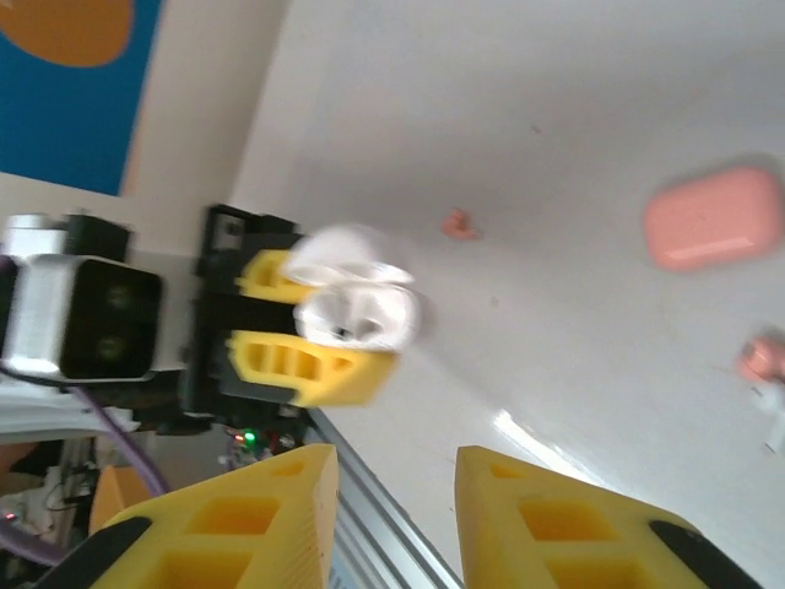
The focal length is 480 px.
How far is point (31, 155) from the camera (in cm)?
59.3
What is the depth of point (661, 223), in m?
0.251
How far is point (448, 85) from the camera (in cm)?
40.3
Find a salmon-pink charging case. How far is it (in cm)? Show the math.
Position in the image: (720, 217)
Endpoints: (705, 178), (723, 262)
Span in the image = √((723 − 705)² + (262 − 178)²) = 86 px
Real span ≈ 4.3 cm
Depth = focal length × real span / span in the image = 480 × 4.3 / 86 = 24.0 cm
